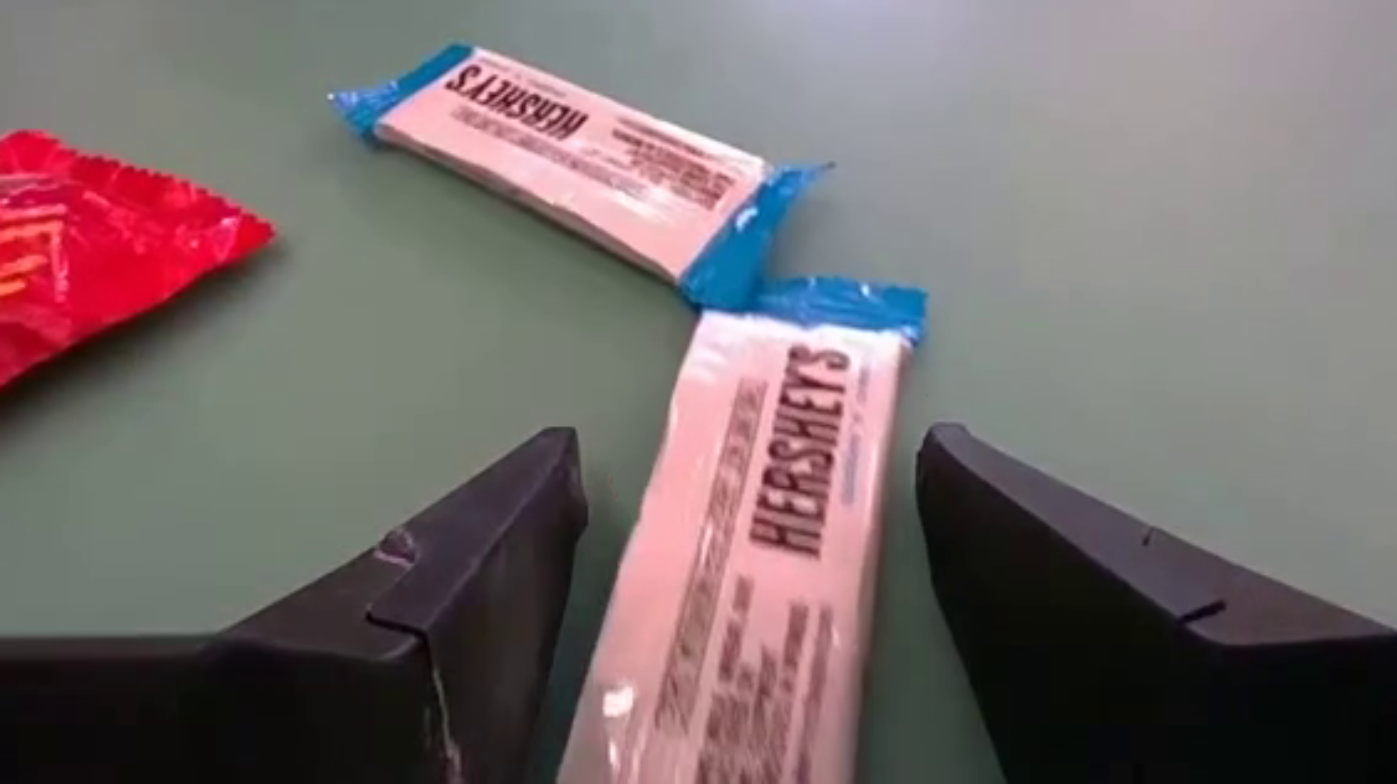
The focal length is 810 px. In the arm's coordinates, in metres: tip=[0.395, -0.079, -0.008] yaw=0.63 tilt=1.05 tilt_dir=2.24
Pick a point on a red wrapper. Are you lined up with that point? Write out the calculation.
Red wrapper: at (55, 236)
Spot straight below the gripper: (765, 475)
Error right in the image ≈ -0.118 m
Error up in the image ≈ 0.044 m
Image right, in the arm's axes = (cos(yaw), sin(yaw)) = (cos(0.63), sin(0.63)) = (0.808, 0.589)
Image up, in the arm's axes = (-sin(yaw), cos(yaw)) = (-0.589, 0.808)
Move = error right × image right + error up × image up = -0.118 × (0.808, 0.589) + 0.044 × (-0.589, 0.808) = (-0.121, -0.034) m
Goal = tip + move = (0.395, -0.079) + (-0.121, -0.034) = (0.274, -0.113) m
Distance to move = √((-0.121)² + (-0.034)²) = 0.126 m
Lined up (within 0.02 m)? 0.126 ≥ 0.02, so no
